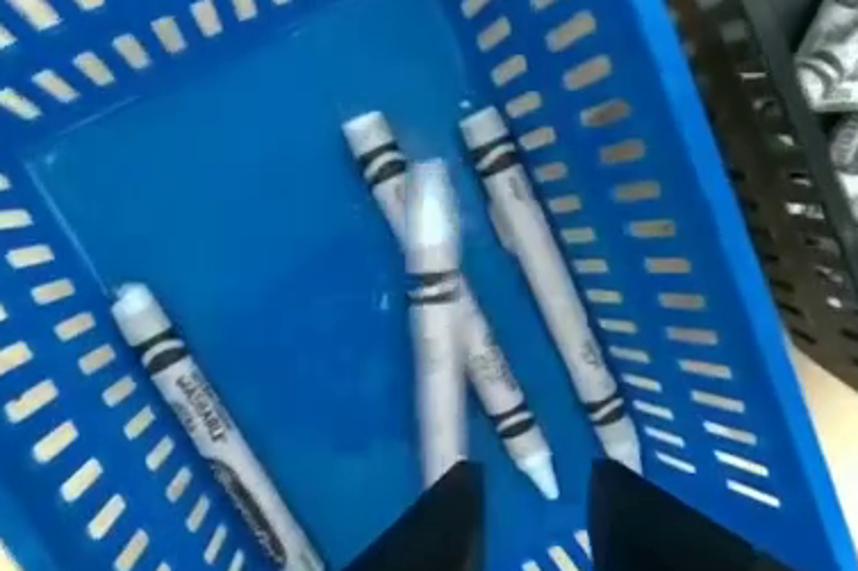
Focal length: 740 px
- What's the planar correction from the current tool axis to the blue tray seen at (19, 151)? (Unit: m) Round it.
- 0.09 meters left and 0.04 meters up
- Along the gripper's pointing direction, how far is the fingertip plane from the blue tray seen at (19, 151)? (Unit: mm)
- 36 millimeters
